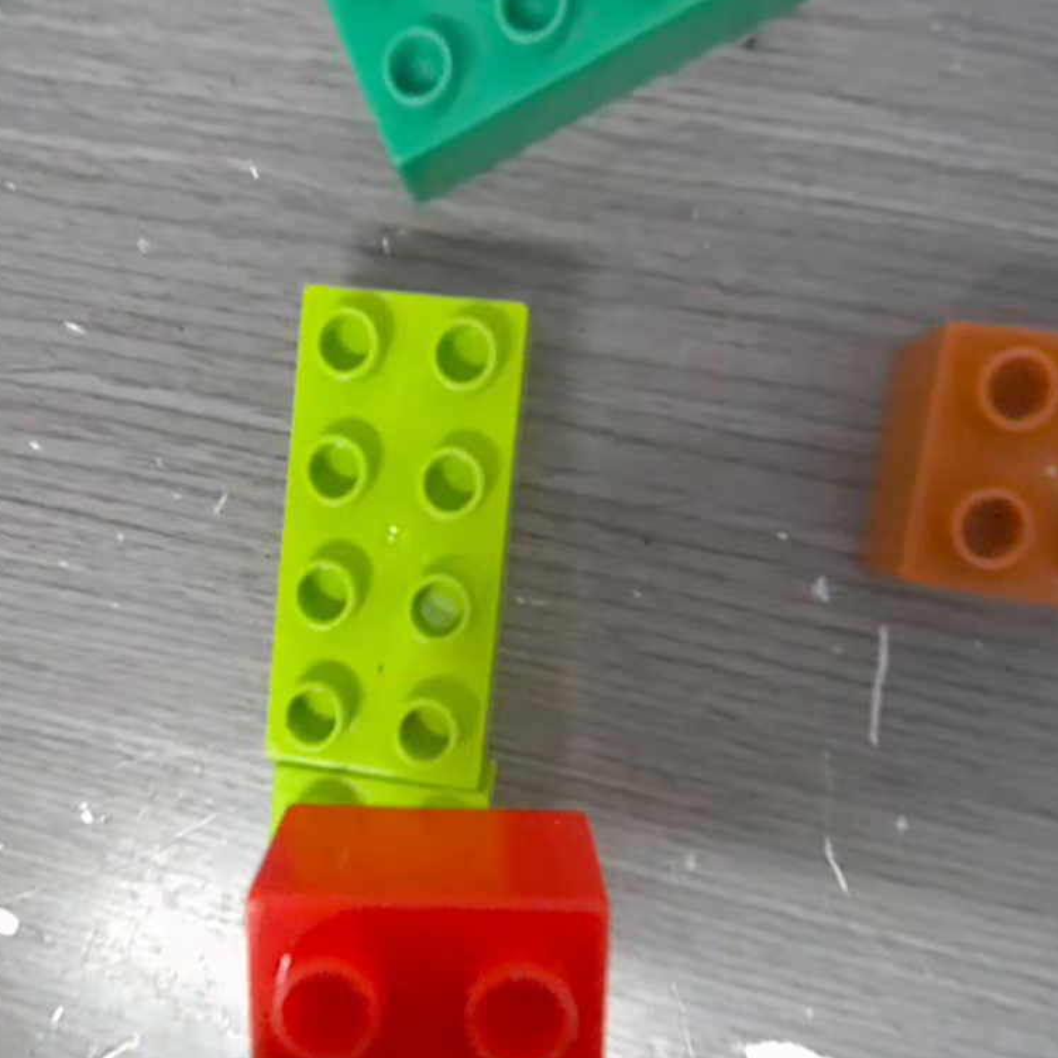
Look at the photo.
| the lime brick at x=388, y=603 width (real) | 1.2 inches. |
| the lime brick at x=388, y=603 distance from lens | 5.2 inches. |
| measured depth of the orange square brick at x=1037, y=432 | 4.7 inches. |
